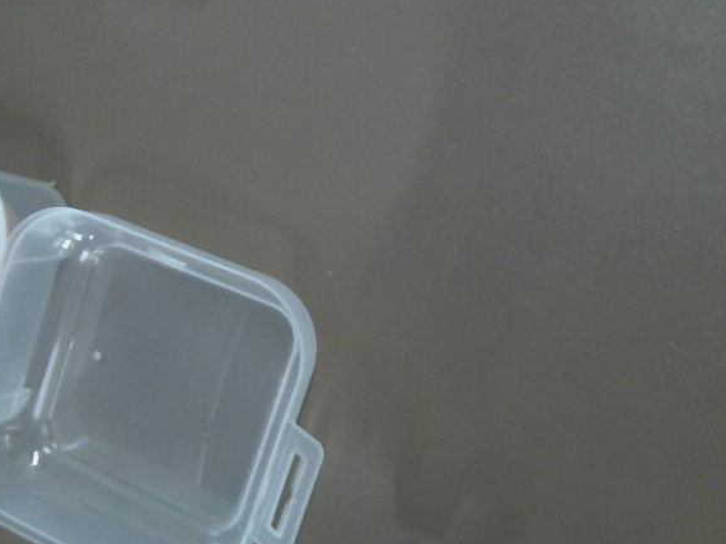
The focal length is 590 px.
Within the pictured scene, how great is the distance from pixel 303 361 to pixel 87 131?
4.58 inches

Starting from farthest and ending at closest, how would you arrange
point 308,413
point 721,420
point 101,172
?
point 101,172 → point 308,413 → point 721,420

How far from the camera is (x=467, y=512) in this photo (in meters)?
0.174

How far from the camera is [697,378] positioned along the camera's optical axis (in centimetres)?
15.7

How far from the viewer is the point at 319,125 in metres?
0.186

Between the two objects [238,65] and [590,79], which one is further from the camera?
[238,65]

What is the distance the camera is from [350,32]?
183mm

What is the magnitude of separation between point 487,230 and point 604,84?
1.99 inches

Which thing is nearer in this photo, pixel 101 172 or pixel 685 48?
pixel 685 48

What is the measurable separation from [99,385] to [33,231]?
0.060 m

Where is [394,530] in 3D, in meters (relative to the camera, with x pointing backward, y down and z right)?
(-0.180, 0.079, 0.010)

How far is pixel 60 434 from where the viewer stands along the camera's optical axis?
21.4 cm

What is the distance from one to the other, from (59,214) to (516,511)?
0.536 feet

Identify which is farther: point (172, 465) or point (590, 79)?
point (172, 465)

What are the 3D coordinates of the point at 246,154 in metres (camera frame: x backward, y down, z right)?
(-0.193, -0.039, -0.039)

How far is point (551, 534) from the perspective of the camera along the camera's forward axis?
16.7 cm

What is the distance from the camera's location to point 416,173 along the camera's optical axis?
0.582ft

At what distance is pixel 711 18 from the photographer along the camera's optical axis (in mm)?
155

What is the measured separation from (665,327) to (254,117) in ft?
0.452

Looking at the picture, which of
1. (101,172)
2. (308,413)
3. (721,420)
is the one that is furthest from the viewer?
(101,172)

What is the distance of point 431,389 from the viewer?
176 mm

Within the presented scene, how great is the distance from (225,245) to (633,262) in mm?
125

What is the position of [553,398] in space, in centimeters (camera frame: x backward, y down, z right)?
(-16.7, 3.6, 5.4)
